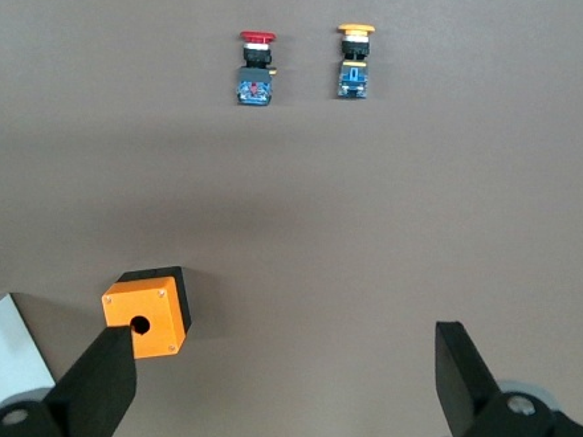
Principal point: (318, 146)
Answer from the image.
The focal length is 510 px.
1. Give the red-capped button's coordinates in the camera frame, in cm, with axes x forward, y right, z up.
(54.1, -7.0, 11.5)
